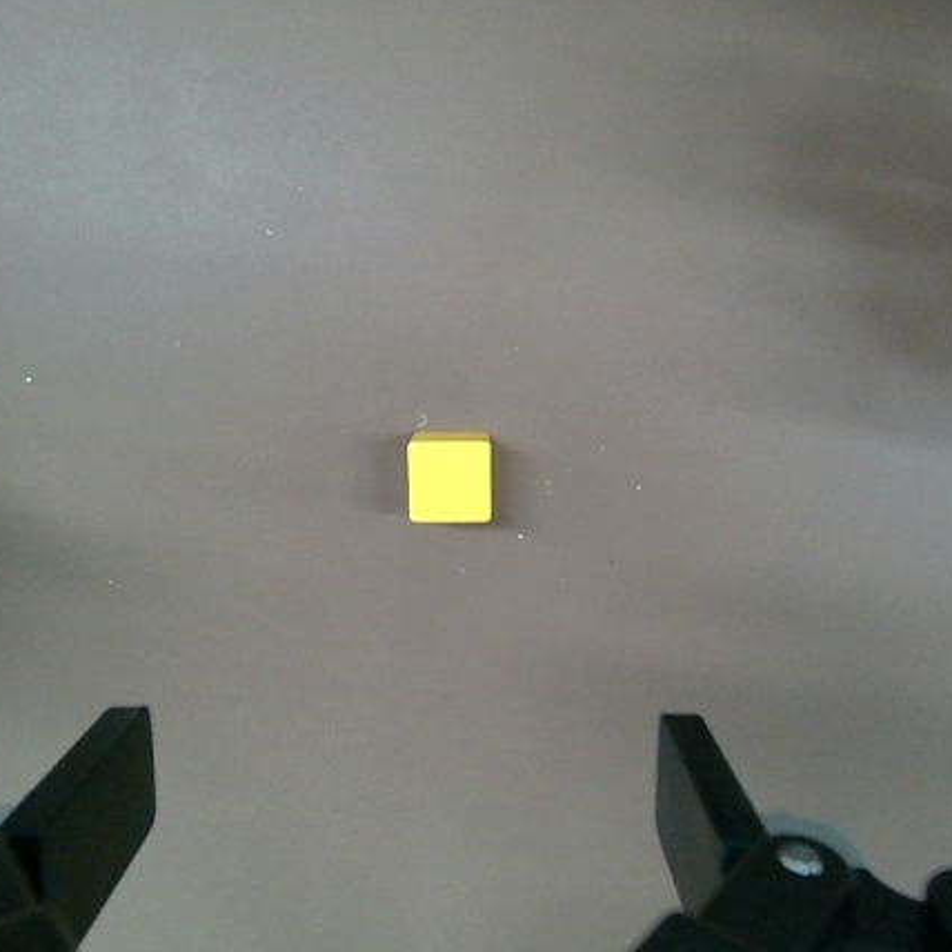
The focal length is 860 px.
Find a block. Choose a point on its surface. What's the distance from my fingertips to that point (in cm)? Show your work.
Where the fingertips would meet: at (413, 735), depth: about 16.4 cm
Block: at (450, 479), depth: about 51.6 cm
Forward = object depth - fingertip depth = 51.6 - 16.4 = 35.2 cm
Right of the fingertips: about -0.1 cm
Down from the fingertips: about -2.5 cm
Straight-line distance = sqrt(forward^2 + right^2 + down^2) = sqrt(35.2^2 + (-0.1)^2 + (-2.5)^2) = 35.3 cm
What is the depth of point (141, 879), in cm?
60.5
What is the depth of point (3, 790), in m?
0.602
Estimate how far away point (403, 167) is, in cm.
54.8
